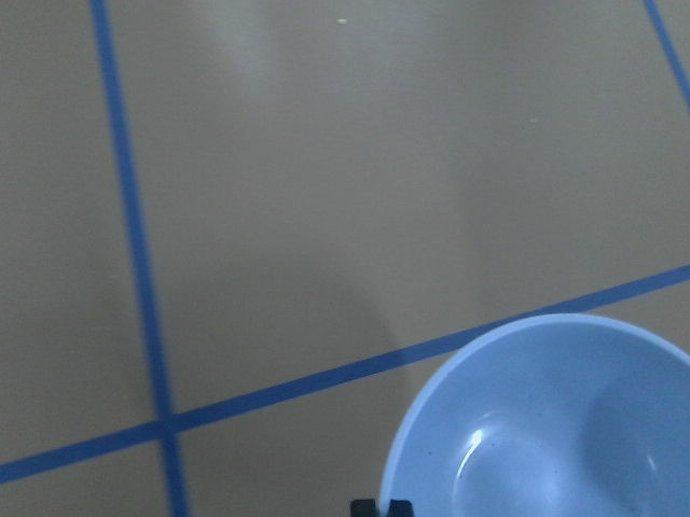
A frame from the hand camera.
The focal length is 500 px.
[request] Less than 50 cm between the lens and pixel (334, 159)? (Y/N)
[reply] Y
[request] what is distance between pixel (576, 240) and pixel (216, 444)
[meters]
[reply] It comes to 0.263 m.
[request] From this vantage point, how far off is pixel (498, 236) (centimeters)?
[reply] Looks like 33.1 cm.
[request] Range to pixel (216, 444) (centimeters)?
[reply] Close to 27.8 cm.
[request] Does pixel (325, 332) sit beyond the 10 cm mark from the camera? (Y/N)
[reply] Y
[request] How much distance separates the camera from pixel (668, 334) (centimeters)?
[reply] Approximately 33.5 cm.
